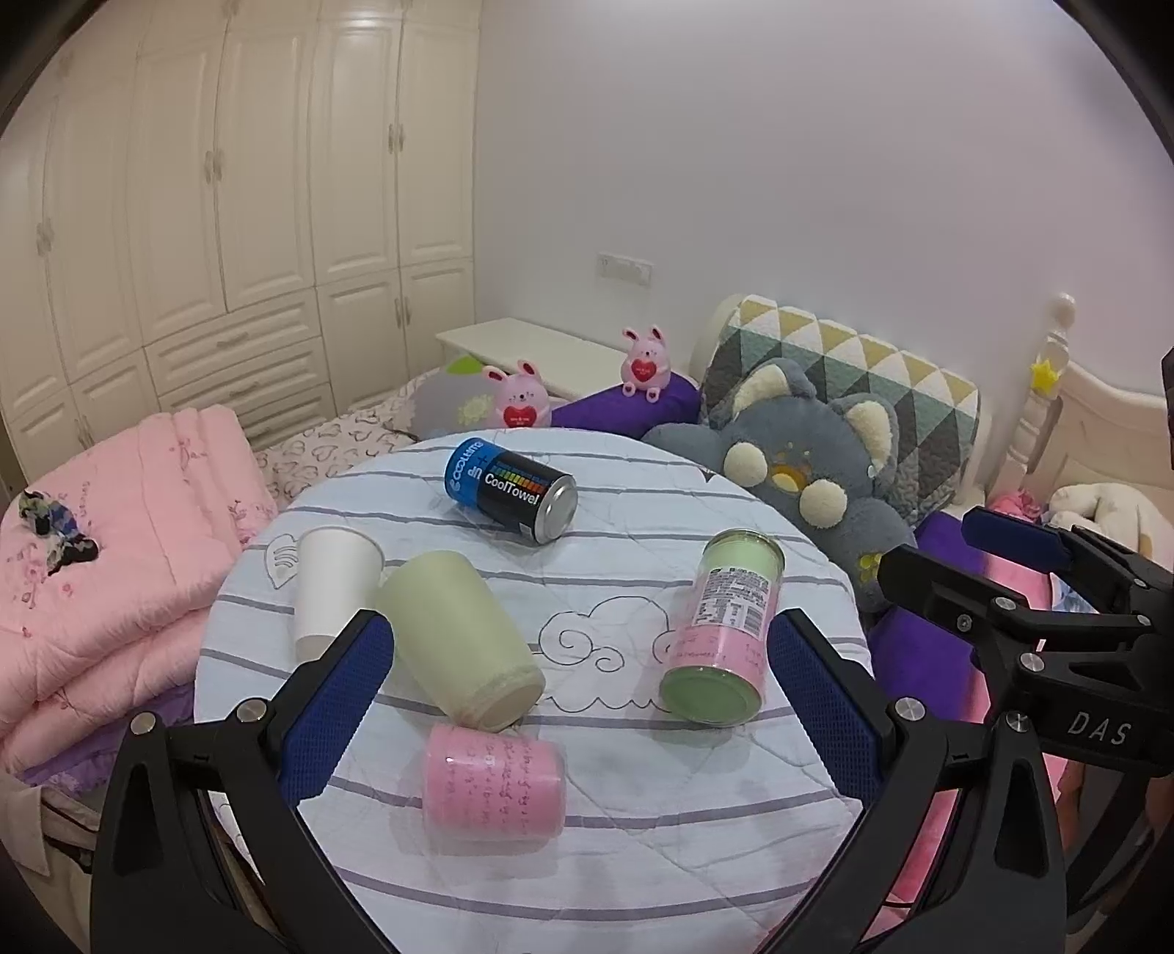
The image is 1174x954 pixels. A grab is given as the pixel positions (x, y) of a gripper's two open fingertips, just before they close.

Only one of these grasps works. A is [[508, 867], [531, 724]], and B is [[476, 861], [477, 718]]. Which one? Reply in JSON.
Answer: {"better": "A", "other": "blocked"}

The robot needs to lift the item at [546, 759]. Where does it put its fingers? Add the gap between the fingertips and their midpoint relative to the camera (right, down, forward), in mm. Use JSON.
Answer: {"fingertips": [[417, 780], [586, 795]], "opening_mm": 90, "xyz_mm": [-40, 160, 193]}

